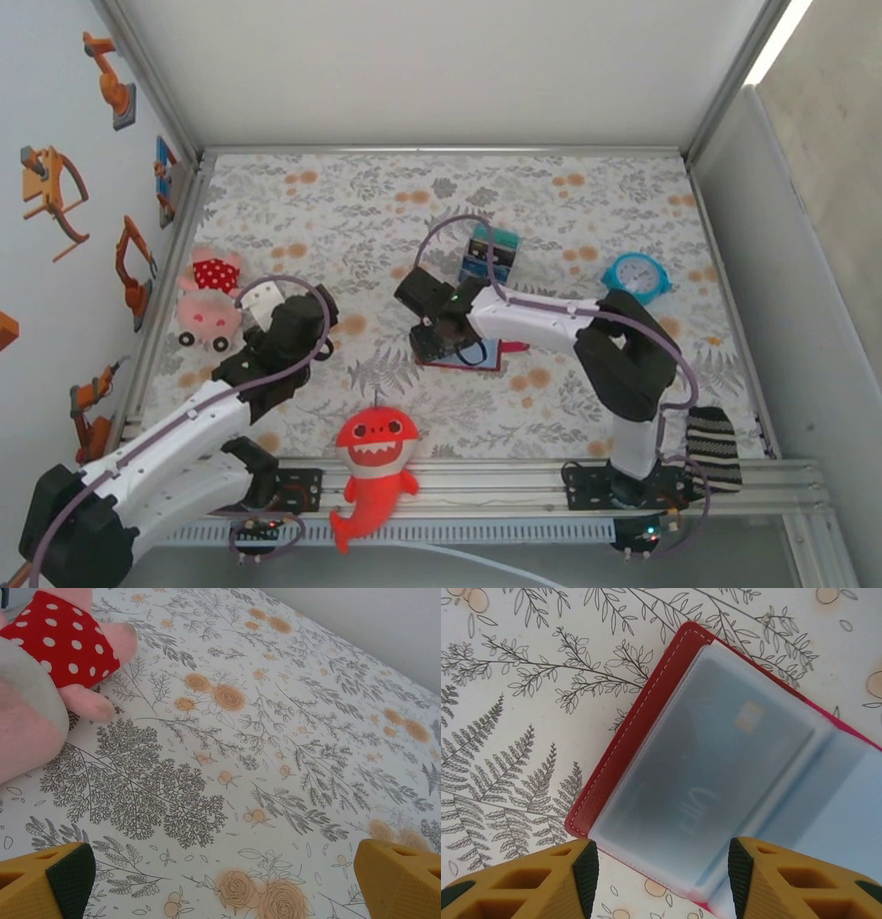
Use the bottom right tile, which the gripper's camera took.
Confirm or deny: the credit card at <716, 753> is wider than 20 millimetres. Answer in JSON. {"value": true}
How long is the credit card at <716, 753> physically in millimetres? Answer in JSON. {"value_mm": 98}
